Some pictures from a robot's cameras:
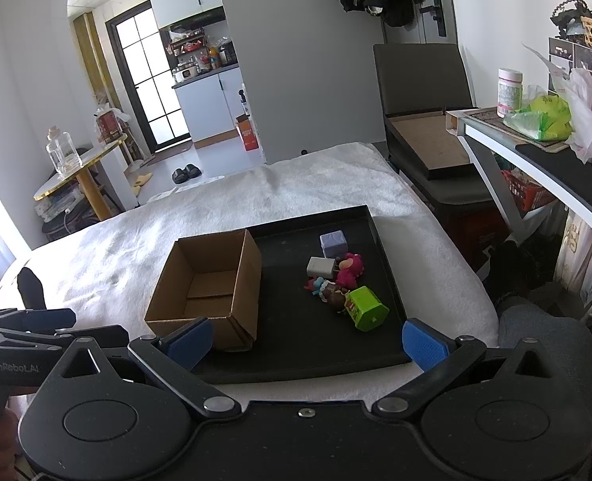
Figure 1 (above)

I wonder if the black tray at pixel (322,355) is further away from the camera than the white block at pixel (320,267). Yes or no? No
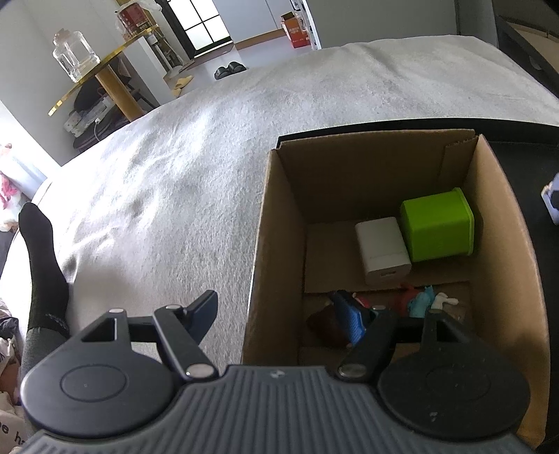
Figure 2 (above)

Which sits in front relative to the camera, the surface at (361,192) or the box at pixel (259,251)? the box at pixel (259,251)
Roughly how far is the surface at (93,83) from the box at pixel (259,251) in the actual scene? I'd say 159.7 cm.
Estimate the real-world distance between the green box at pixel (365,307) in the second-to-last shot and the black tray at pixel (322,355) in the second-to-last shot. roughly 8.9 cm
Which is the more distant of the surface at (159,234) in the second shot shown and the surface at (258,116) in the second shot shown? The surface at (258,116) in the second shot shown, it's more distant.
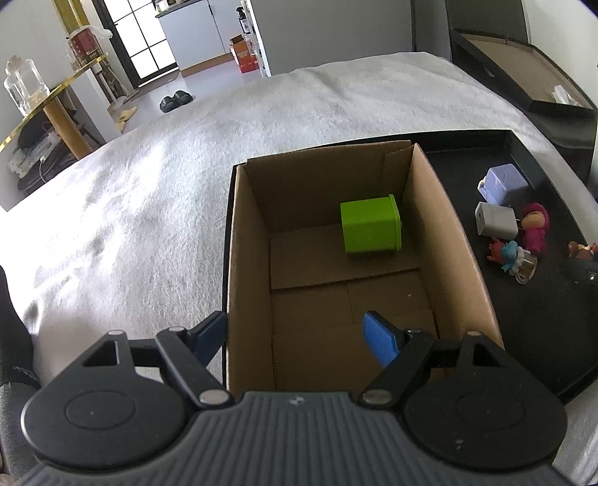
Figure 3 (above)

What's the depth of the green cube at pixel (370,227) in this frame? The depth is 20.8 cm.
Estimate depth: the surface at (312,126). About 40.0 cm.
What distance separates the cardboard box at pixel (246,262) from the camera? Its depth is about 18.0 cm.
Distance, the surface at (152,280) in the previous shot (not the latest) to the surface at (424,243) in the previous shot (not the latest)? My estimate is 26.5 cm.
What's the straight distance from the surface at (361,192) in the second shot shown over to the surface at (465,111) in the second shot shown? Best guess: 24.7 cm.
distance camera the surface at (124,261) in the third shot Somewhere near 31.0 cm.
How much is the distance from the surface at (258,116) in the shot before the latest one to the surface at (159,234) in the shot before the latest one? roughly 24.0 cm
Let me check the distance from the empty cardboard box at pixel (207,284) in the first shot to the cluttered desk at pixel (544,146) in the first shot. roughly 59.0 cm
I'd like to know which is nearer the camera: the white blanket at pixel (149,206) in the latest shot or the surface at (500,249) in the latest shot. The surface at (500,249) in the latest shot, it seems.
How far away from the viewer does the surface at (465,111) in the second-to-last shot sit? 25.3 cm, roughly.
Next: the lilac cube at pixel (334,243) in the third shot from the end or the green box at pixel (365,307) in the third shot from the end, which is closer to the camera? It's the green box.
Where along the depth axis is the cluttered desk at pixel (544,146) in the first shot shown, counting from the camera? Depth: 27.7 cm.
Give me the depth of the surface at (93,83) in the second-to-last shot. 101.6 cm or so.
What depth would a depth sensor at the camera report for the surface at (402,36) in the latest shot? Somewhere near 114.4 cm.
